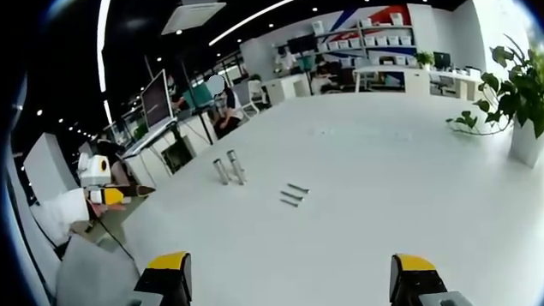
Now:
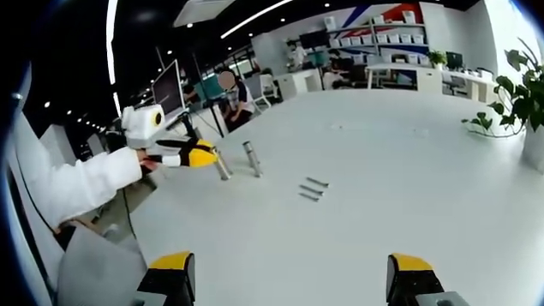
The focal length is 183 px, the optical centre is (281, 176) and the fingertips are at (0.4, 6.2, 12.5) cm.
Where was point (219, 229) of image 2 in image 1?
[206, 235]
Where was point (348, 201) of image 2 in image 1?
[327, 205]
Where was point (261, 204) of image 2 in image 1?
[244, 211]
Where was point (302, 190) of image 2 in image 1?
[283, 196]
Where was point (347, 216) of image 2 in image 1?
[326, 220]
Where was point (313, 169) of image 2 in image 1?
[295, 174]
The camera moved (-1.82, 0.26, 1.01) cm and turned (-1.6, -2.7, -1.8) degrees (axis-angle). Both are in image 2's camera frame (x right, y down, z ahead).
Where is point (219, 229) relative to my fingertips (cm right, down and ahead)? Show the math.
Match in image 1: (206, 235)
Lens distortion: small
Without the rotation = (206, 235) rotated by (1.6, 2.7, 1.8) degrees = (215, 226)
Parallax in x = 215 - 219 = -4 px, too small to triangulate
Depth by eye: about 30.0 cm
Right of the camera: about -10.9 cm
Down from the camera: about 9.2 cm
From the fingertips = (right, down, depth) - fingertips = (-10.9, 9.2, 30.0) - (0.4, 6.2, 12.5) = (-11.3, 3.0, 17.5) cm
Between the fingers? no
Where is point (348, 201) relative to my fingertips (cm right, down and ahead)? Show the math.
Match in image 1: (327, 205)
Lens distortion: too large to triangulate
Depth by eye: about 27.5 cm
Right of the camera: about 10.5 cm
Down from the camera: about 3.8 cm
From the fingertips = (right, down, depth) - fingertips = (10.5, 3.8, 27.5) - (0.4, 6.2, 12.5) = (10.1, -2.4, 15.0) cm
Between the fingers? no
